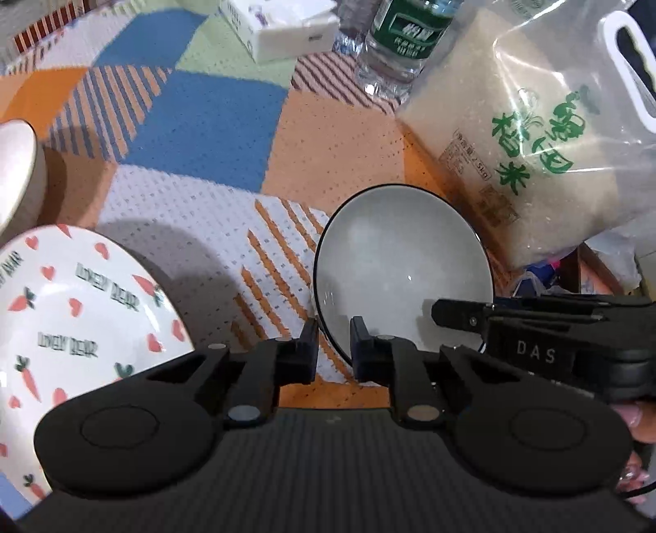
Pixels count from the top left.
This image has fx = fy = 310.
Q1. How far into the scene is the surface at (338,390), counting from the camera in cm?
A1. Roughly 19.2 cm.

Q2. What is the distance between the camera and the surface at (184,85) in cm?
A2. Roughly 23.5 cm.

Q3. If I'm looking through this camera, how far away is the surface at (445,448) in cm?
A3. Roughly 4.8 cm.

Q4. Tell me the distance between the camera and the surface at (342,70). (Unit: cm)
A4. Roughly 28.4 cm.

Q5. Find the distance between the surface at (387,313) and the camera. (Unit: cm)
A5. Roughly 18.7 cm.

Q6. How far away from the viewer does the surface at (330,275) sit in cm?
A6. Roughly 16.9 cm.

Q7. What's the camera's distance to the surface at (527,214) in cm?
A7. Roughly 19.3 cm.

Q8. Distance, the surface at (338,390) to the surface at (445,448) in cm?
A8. Roughly 15.5 cm.

